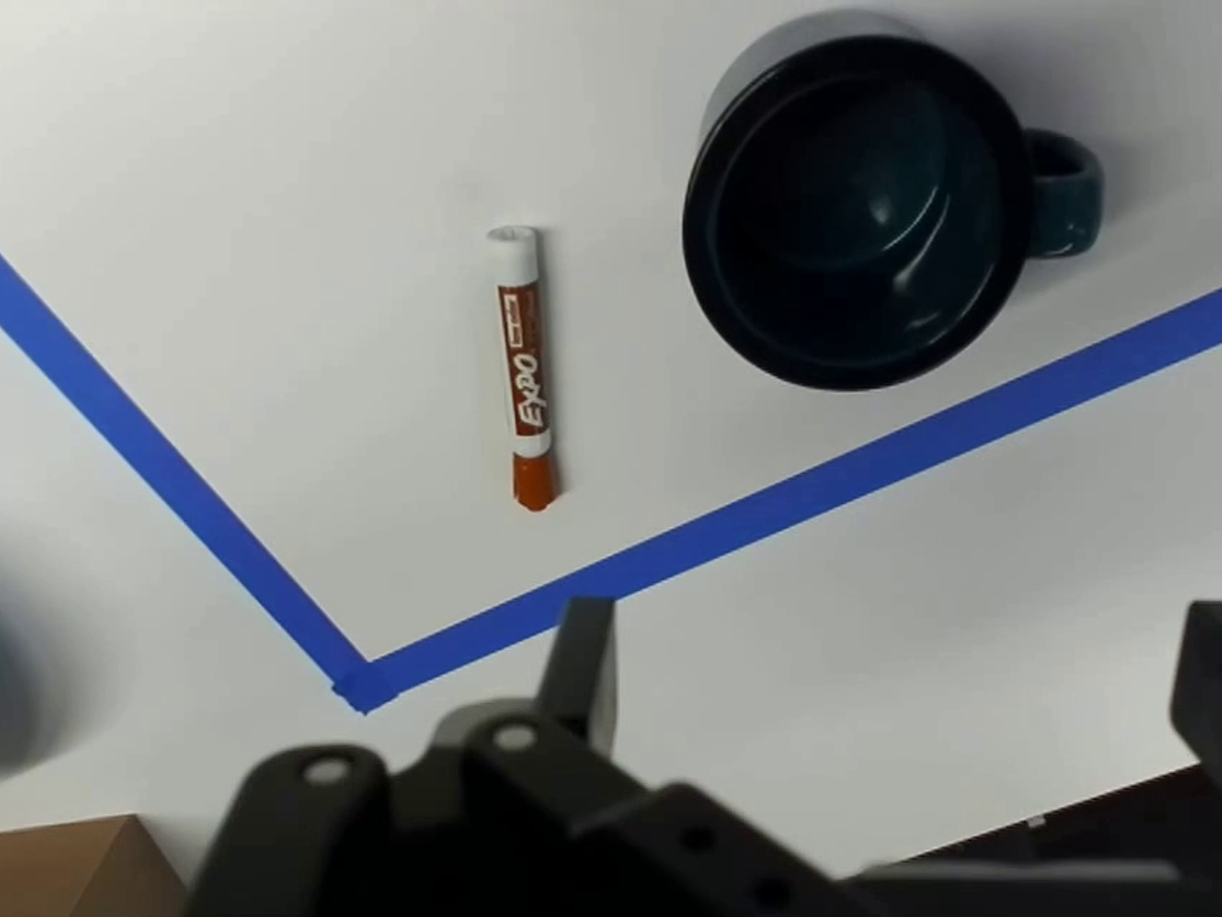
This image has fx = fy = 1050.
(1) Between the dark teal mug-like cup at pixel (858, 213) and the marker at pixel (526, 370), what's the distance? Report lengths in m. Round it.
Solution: 0.14m
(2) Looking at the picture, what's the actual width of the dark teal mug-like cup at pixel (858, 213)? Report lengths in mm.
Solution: 101mm
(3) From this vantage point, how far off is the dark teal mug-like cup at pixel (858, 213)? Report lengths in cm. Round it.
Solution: 38cm
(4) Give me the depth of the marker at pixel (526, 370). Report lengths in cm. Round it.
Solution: 41cm
